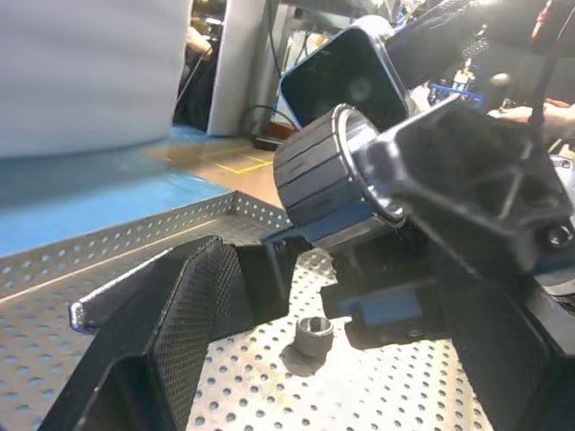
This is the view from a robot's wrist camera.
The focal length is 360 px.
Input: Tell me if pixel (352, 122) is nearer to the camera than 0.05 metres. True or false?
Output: false
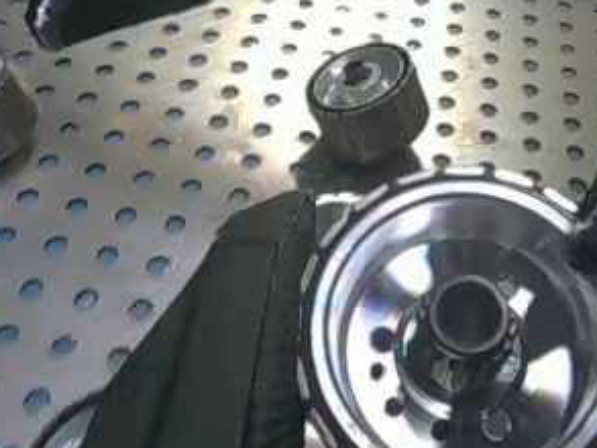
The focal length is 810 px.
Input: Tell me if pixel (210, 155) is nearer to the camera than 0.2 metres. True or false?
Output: false
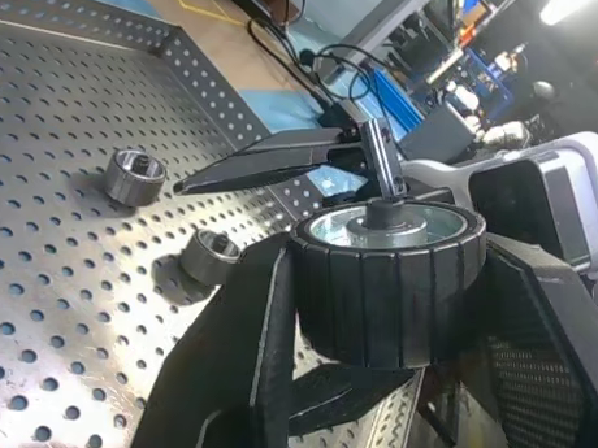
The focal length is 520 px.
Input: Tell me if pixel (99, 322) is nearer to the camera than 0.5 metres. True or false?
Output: true
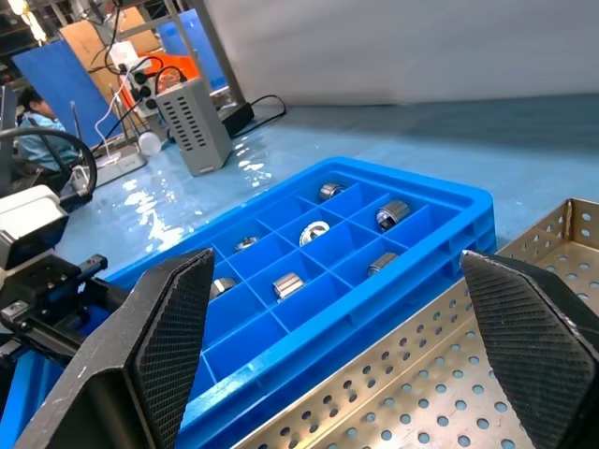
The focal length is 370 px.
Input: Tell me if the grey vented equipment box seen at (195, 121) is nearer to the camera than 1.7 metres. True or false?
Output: true
